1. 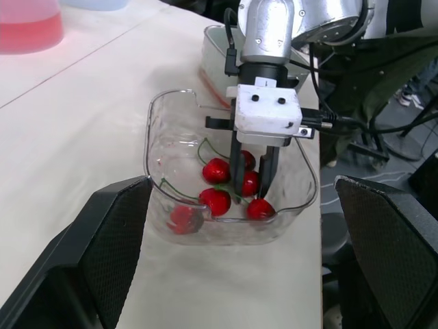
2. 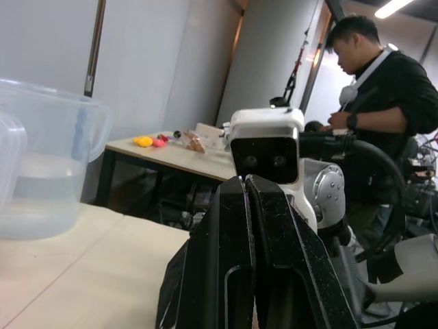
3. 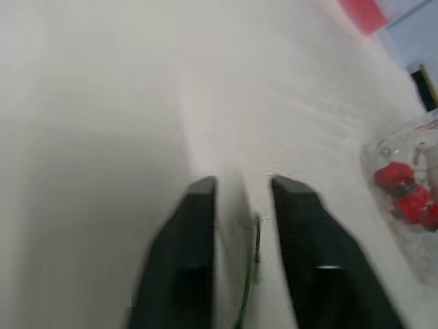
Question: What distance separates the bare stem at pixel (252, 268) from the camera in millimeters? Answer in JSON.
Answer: {"result_mm": 102}

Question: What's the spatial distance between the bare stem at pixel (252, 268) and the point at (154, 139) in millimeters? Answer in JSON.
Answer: {"result_mm": 61}

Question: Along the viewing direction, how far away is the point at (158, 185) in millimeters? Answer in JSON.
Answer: {"result_mm": 96}

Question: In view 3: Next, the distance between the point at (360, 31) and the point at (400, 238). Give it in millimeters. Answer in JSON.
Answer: {"result_mm": 399}

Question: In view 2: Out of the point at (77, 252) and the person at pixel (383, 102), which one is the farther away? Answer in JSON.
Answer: {"result": "person at pixel (383, 102)"}

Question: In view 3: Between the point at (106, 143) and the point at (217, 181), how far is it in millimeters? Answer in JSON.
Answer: {"result_mm": 46}

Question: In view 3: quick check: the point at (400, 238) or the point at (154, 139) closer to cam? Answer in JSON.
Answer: {"result": "point at (154, 139)"}

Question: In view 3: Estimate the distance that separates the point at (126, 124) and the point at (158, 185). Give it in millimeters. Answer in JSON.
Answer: {"result_mm": 26}

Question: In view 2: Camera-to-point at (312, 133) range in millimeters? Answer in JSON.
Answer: {"result_mm": 167}

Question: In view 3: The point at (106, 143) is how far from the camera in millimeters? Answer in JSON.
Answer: {"result_mm": 91}

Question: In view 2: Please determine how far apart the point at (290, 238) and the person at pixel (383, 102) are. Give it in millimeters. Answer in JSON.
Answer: {"result_mm": 1123}

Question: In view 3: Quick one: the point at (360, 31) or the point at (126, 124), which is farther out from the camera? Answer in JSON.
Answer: {"result": "point at (360, 31)"}

